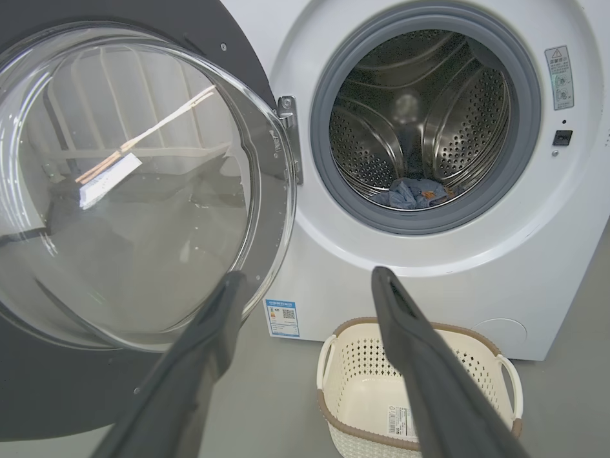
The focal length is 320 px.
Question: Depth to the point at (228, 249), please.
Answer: It's roughly 39.1 centimetres from the lens.

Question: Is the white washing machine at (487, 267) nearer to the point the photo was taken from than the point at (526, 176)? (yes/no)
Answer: no

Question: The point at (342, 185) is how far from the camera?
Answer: It's about 50.5 centimetres away.

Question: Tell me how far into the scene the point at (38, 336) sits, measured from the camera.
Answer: It's 22.4 centimetres away.

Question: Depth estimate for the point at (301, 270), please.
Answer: That's 58.7 centimetres.

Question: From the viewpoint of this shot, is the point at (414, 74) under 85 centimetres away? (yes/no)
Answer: yes

